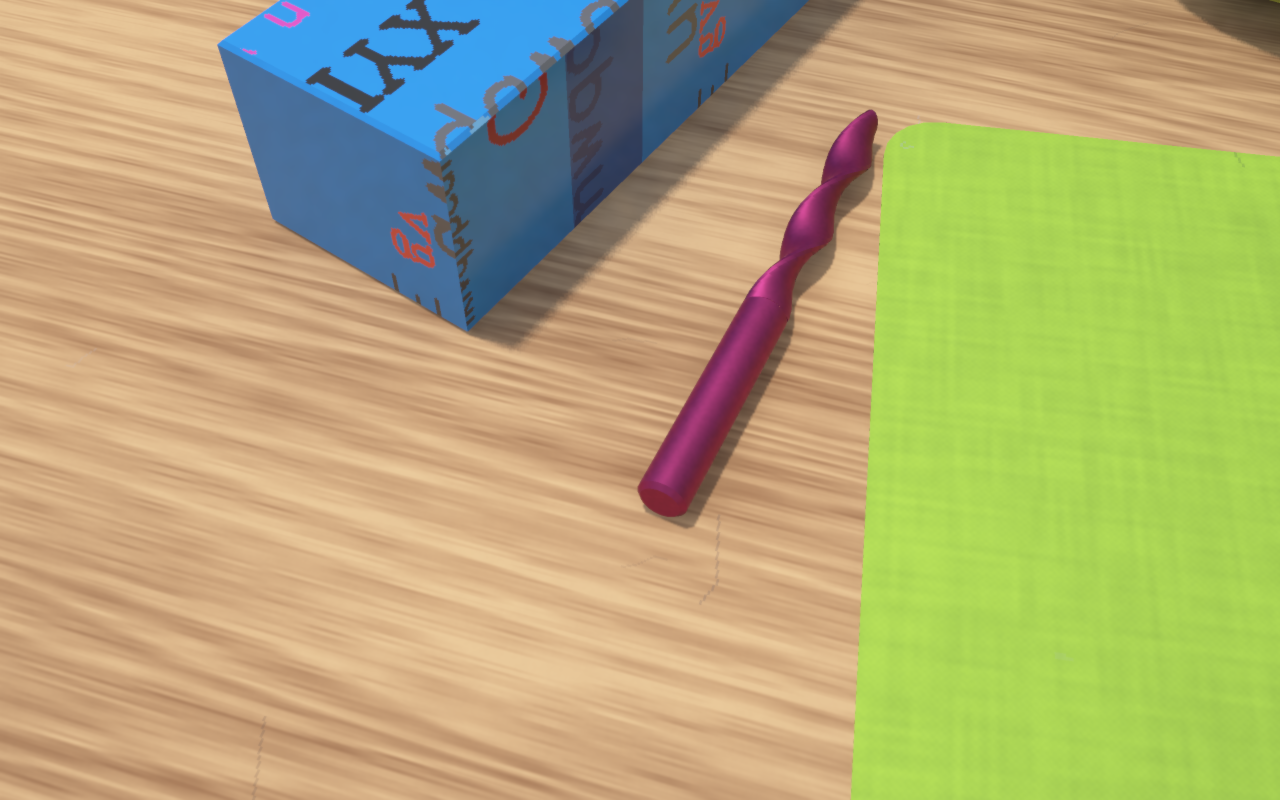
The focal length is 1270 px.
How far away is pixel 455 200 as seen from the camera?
0.197 metres

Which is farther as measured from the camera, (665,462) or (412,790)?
(665,462)

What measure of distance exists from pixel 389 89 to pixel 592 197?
5.0 cm

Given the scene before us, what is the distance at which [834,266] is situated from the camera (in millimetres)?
231

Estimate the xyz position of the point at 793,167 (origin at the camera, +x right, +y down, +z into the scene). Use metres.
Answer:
(0.030, -0.045, 0.247)

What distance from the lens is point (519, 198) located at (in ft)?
0.700

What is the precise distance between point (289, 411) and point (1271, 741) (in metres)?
0.157

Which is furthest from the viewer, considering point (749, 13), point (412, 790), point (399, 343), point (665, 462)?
point (749, 13)

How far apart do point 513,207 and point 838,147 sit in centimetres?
6.7

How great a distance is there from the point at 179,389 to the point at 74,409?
17 mm

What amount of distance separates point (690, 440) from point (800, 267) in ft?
0.146

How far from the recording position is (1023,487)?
202 millimetres

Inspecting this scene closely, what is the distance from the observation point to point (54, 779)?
17.3 cm

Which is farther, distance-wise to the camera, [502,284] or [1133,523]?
[502,284]

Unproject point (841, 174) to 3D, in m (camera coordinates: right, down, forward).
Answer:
(0.037, -0.042, 0.234)

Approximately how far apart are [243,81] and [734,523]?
10.8 cm

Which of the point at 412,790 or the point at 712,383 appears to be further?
the point at 712,383

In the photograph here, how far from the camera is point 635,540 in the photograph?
0.644 feet

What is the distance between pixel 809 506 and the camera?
200 mm

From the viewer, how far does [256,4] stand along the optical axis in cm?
27.7

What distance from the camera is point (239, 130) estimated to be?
25.2 cm

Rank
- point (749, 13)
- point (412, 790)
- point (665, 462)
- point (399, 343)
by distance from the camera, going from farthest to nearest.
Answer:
point (749, 13) → point (399, 343) → point (665, 462) → point (412, 790)

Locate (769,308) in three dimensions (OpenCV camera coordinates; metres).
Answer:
(0.022, -0.015, 0.214)
